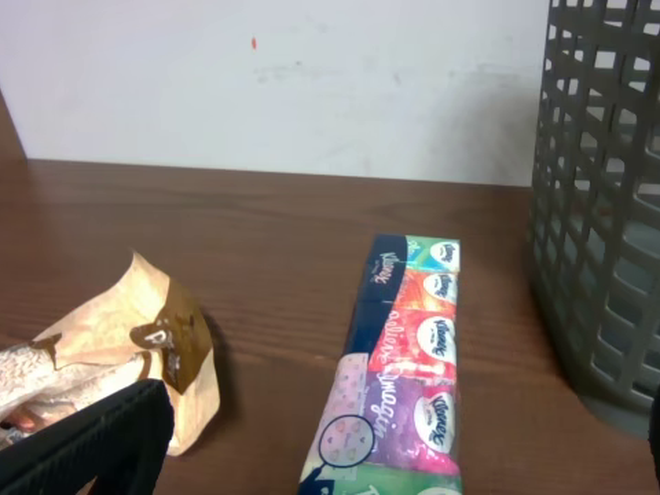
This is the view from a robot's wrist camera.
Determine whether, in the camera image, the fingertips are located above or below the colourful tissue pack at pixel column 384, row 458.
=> above
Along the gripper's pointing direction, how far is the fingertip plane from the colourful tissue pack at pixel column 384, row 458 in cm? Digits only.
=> 6.8
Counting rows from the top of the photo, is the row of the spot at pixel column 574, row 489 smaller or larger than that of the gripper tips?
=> larger
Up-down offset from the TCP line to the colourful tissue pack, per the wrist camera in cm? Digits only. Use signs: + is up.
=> -10.2
